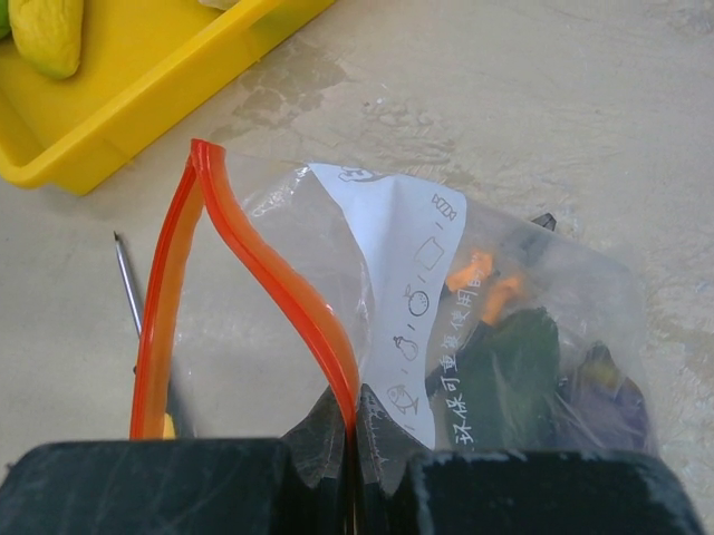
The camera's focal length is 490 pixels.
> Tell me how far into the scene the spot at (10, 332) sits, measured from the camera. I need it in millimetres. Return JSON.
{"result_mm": 348}
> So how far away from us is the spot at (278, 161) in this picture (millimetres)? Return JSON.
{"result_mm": 358}
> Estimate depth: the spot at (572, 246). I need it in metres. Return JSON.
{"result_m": 0.323}
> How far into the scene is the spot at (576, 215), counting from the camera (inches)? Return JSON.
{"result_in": 13.0}
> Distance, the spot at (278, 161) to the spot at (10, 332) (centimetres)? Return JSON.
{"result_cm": 23.1}
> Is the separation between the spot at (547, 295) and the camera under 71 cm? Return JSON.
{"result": true}
